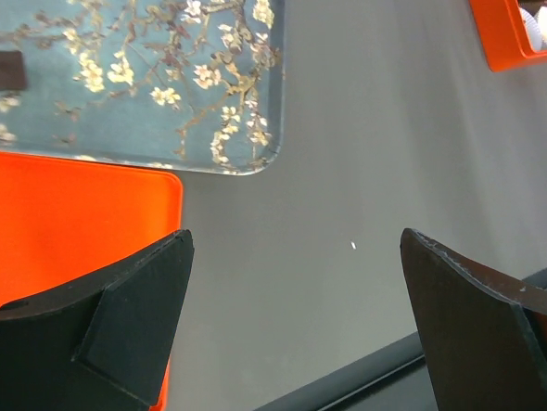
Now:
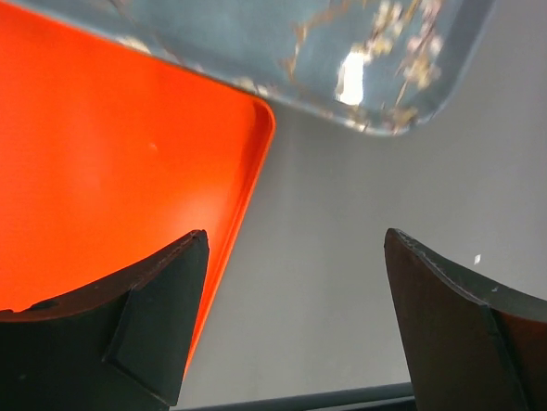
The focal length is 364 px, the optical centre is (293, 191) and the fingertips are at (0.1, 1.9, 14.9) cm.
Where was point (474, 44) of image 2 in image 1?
[282, 115]
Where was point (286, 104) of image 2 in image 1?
[183, 170]
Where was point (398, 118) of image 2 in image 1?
[256, 164]
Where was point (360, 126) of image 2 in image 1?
[233, 173]
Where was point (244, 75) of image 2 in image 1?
[154, 161]
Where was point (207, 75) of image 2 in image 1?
[132, 165]
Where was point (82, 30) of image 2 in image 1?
[53, 157]
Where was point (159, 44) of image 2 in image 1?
[100, 155]
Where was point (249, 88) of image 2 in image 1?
[159, 166]
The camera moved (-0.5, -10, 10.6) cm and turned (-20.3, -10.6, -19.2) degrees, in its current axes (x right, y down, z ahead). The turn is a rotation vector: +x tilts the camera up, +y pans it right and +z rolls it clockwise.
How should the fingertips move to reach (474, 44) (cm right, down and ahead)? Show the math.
Same point in image 1: (282, 115)
Lens distortion: small
Without the rotation = (282, 115) rotated by (20.3, 10.6, 19.2) degrees = (407, -25)
Parallax in y = -25 - 44 = -69 px
Pixels from centre = -25 - 191 = -216 px
Depth = (focal length * move down - pixels from centre * move ahead) / parallax = (364 * (-10) - (-216) * 10.6) / (-69) = (-3640 - (-2289.6)) / (-69) = -1350.4 / (-69) = 19.6 cm
Right of the camera ~ 9.9 cm
Down from the camera ~ -8.0 cm
From the fingertips = (right, down, depth) - fingertips = (9.9, -8.0, 19.6) - (0.1, 1.9, 14.9) = (9.8, -9.9, 4.7) cm
Between the fingers? no
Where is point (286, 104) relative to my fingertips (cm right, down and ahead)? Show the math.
Same point in image 1: (183, 170)
Lens distortion: small
Without the rotation = (183, 170) rotated by (20.3, 10.6, 19.2) degrees = (282, 10)
Parallax in y = 10 - 104 = -94 px
Pixels from centre = 10 - 191 = -181 px
Depth = (focal length * move down - pixels from centre * move ahead) / parallax = (364 * (-10) - (-181) * 10.6) / (-94) = (-3640 - (-1918.6)) / (-94) = -1721.4 / (-94) = 18.3 cm
Right of the camera = (x - centre x) * depth / focal length = (286 - 293) * 18.3 / 364 = -0.4 cm
Down from the camera = (y - centre y) * depth / focal length = (104 - 191) * 18.3 / 364 = -4.4 cm
From the fingertips = (right, down, depth) - fingertips = (-0.4, -4.4, 18.3) - (0.1, 1.9, 14.9) = (-0.5, -6.3, 3.4) cm
Between the fingers? no
